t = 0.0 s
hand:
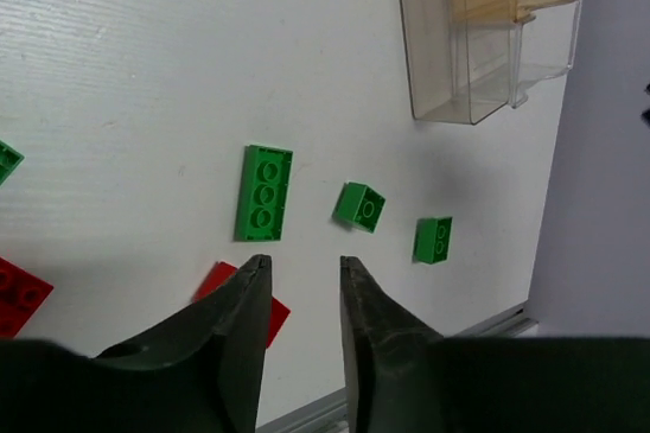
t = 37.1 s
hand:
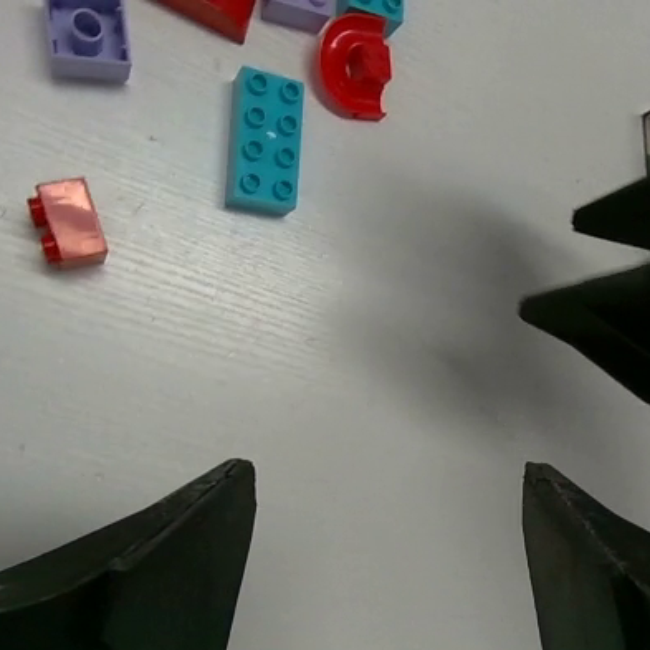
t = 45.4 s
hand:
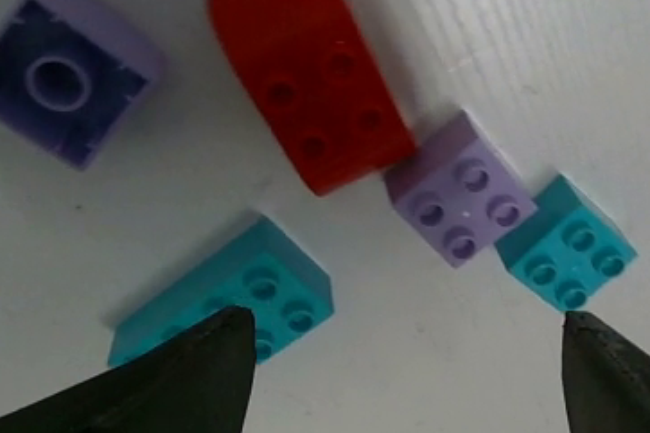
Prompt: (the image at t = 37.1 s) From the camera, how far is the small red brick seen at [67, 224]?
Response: 26.6 centimeters

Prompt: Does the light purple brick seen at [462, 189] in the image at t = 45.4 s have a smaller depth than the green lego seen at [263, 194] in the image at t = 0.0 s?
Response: yes

